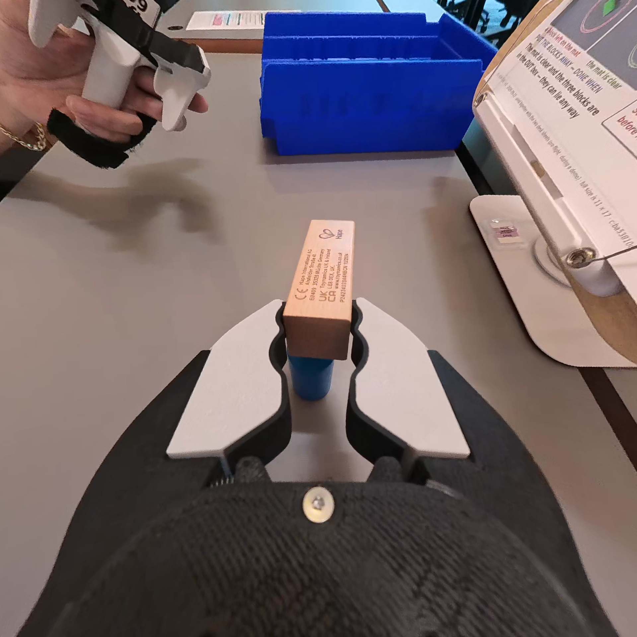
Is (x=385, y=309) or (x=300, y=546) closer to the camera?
(x=300, y=546)

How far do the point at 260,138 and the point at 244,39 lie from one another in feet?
1.295

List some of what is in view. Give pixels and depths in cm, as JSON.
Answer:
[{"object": "grey table", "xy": [138, 293], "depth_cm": 25.0}, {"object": "printed sheet", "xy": [572, 69], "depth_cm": 18.9}, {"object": "long plain wooden block", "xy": [320, 286], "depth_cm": 12.6}, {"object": "upright blue cylinder", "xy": [310, 377], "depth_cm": 16.4}, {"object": "white stand", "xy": [537, 275], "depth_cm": 26.7}, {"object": "blue plastic bin", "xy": [365, 103], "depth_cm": 33.0}]

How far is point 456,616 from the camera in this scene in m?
0.038

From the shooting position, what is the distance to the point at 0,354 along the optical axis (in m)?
0.215

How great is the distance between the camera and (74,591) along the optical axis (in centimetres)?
4.3

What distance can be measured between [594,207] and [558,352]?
125 mm

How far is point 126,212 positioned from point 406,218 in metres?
0.326

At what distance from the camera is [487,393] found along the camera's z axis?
0.683ft

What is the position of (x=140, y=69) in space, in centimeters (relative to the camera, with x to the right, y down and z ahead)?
(-15.5, -21.6, 23.2)

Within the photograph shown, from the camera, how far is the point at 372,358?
9.0 centimetres

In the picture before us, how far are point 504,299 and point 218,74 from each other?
657 millimetres

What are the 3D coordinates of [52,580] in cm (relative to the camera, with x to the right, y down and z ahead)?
(-4.4, 4.3, 4.4)

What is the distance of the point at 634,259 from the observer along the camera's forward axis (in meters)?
0.128

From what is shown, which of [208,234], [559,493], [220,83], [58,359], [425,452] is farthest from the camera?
[220,83]

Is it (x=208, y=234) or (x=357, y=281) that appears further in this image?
(x=208, y=234)

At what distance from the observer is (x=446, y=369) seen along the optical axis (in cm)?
8.6

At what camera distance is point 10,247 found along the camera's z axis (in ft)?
0.902
